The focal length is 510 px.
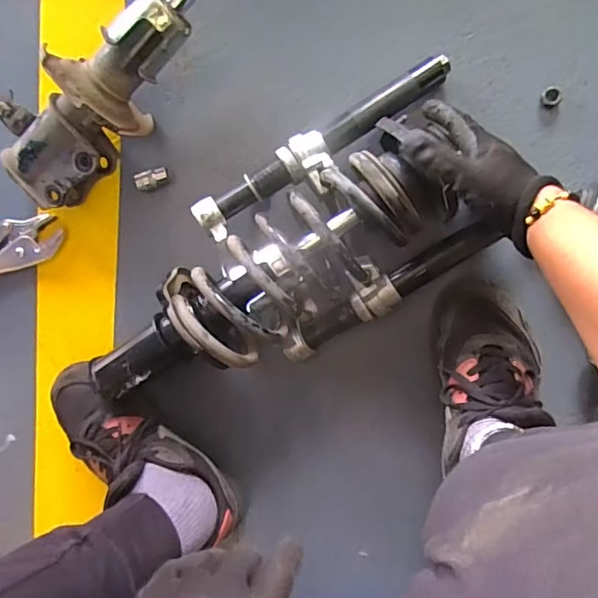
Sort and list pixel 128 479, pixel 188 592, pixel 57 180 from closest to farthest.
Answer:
pixel 188 592 < pixel 128 479 < pixel 57 180

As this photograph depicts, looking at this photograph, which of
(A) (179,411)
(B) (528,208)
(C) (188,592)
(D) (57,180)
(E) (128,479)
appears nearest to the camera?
(C) (188,592)

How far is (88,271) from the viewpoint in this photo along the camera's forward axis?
646mm

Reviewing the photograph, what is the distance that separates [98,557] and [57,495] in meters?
0.305

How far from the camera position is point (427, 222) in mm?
566

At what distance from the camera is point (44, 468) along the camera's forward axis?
2.248ft

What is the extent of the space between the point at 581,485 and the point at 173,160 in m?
0.565

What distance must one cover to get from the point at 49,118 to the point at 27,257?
0.592ft

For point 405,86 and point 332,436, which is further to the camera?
point 332,436

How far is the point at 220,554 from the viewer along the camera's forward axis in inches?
13.69

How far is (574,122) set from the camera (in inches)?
22.03

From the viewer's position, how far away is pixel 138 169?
621mm

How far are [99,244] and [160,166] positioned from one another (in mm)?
125

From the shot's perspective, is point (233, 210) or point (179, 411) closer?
point (233, 210)

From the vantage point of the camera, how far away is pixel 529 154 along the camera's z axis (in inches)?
22.63

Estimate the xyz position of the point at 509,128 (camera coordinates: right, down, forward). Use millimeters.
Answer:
(236, -190, 573)

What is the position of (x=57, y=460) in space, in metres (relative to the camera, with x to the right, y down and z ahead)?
(-0.325, 0.216, 0.689)

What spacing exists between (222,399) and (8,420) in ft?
0.986

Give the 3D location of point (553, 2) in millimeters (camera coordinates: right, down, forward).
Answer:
(276, -322, 556)

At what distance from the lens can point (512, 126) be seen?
57.3 cm

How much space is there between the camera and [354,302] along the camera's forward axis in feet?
1.847

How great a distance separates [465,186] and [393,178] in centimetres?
7.6
